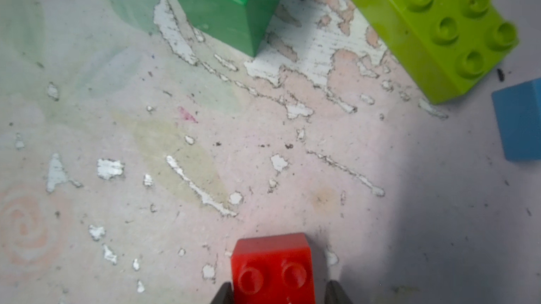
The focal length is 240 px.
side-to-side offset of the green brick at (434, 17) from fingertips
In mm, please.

right by 63 mm

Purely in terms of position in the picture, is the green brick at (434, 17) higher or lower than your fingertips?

higher

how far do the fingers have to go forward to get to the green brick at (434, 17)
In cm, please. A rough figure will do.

around 5 cm

